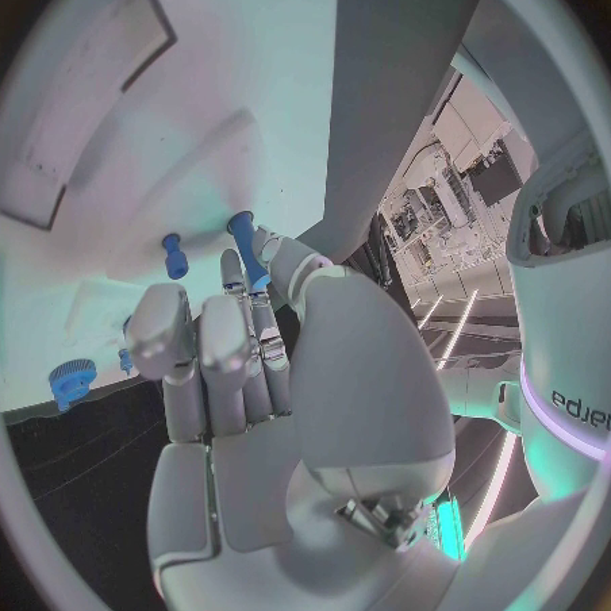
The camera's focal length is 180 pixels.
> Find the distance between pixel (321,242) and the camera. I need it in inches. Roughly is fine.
12
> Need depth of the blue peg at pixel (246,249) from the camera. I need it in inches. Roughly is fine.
5
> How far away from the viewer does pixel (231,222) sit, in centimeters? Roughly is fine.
12
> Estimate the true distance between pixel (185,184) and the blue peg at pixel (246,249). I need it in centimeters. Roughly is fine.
5
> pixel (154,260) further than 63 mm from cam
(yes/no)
Yes
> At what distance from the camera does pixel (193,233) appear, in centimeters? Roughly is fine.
11
